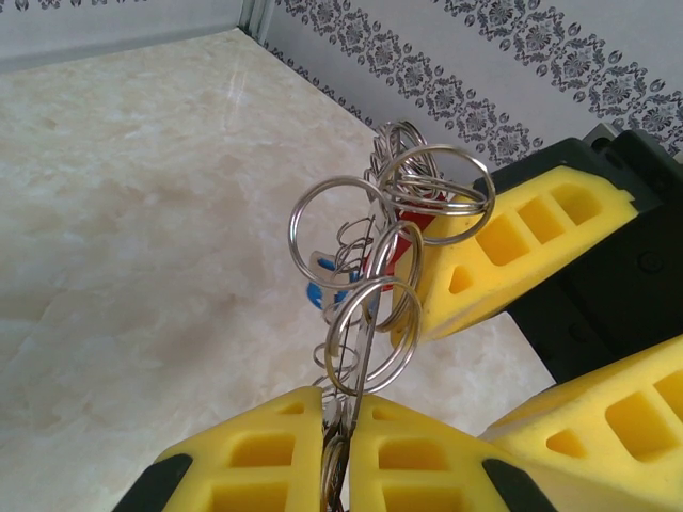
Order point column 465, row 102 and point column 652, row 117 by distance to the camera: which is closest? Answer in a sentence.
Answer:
Between point column 465, row 102 and point column 652, row 117, the one more in the foreground is point column 652, row 117.
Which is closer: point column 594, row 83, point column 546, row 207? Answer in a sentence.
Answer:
Weighing point column 594, row 83 against point column 546, row 207 for camera distance, the nearer is point column 546, row 207.
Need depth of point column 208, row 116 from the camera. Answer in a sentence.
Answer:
The camera is separated from point column 208, row 116 by 51.0 centimetres.
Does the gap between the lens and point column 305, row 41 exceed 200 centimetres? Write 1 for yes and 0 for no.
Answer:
0
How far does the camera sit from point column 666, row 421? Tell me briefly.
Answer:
Point column 666, row 421 sits 7.7 centimetres from the camera.
